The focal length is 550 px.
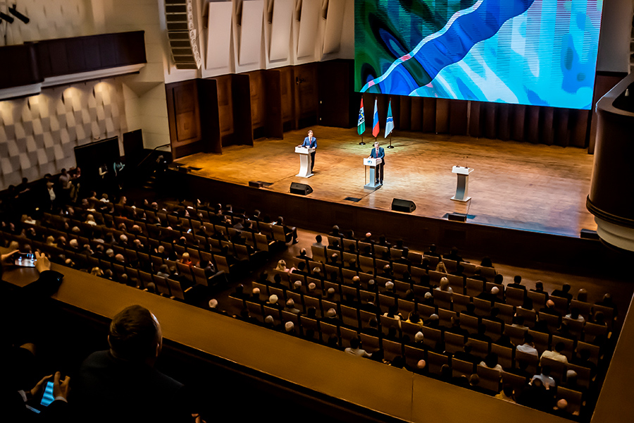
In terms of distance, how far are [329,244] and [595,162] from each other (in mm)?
7107

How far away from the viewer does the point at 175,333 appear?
270 centimetres

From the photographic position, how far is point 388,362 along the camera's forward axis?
725 cm

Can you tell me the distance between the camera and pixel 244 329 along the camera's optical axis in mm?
2766

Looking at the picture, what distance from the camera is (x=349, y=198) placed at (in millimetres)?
13609

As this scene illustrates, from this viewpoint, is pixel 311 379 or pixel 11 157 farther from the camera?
pixel 11 157

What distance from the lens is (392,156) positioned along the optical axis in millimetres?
17391

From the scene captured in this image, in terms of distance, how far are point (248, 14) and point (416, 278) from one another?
462 inches

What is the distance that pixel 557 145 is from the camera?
58.9 feet

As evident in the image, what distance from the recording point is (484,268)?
9719 millimetres

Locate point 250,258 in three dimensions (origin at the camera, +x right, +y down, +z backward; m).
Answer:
(-1.34, 0.94, -10.99)

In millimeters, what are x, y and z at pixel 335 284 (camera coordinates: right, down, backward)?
(313, 1222, -9180)

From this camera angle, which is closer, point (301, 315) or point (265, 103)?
point (301, 315)

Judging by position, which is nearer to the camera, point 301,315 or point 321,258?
point 301,315

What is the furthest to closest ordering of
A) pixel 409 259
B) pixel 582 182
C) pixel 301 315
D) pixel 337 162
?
pixel 337 162 → pixel 582 182 → pixel 409 259 → pixel 301 315

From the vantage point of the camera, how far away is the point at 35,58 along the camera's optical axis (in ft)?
43.7

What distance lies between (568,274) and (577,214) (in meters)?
1.70

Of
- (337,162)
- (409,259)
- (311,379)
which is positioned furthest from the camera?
(337,162)

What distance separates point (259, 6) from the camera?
711 inches

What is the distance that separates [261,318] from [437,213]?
18.1 ft

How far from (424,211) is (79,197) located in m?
9.73

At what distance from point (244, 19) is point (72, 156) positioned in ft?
22.8

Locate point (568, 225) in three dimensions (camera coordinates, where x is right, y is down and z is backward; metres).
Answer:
(5.28, 0.29, -11.49)
